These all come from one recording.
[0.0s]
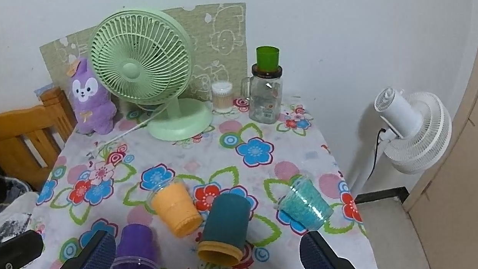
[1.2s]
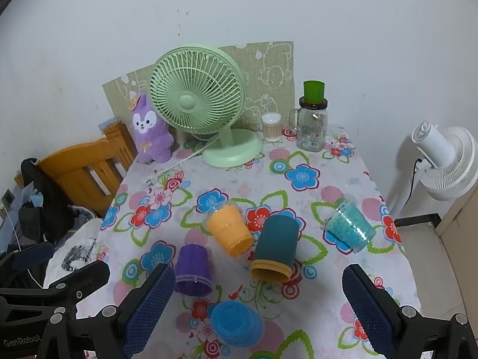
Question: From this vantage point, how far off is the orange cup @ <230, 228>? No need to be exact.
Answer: 359 millimeters.

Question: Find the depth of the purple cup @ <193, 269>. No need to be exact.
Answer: 305 millimeters.

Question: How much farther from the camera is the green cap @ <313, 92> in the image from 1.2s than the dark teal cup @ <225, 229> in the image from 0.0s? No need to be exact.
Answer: 108 millimeters.

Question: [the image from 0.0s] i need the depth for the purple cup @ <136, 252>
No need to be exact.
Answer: 309 millimeters.

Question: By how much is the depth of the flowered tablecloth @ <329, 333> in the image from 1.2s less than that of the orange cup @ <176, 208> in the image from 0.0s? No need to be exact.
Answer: 90 millimeters.

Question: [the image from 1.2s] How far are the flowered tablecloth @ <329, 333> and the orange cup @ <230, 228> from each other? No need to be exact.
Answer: 239 millimeters.

